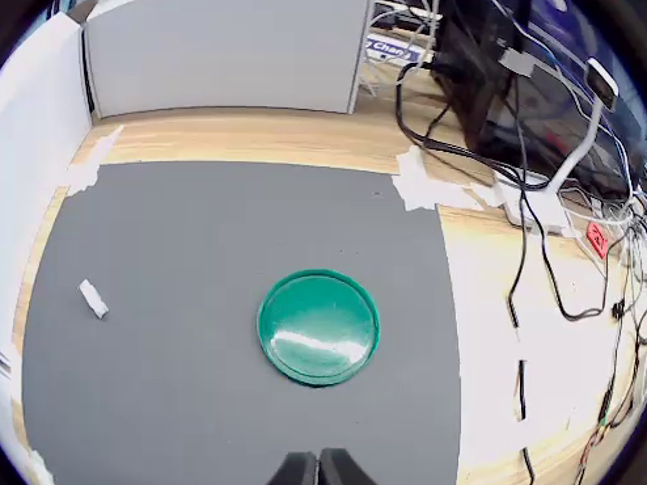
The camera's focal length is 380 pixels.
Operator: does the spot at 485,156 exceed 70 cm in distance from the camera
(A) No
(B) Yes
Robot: A
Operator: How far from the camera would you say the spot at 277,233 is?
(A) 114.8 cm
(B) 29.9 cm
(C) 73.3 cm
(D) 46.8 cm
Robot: B
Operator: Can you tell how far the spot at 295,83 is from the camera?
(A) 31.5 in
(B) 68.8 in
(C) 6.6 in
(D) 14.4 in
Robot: D
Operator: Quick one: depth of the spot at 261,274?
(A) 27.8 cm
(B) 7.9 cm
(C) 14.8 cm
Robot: A
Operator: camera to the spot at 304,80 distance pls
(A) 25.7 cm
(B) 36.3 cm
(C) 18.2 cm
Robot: B
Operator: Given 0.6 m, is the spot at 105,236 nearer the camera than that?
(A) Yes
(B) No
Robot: A
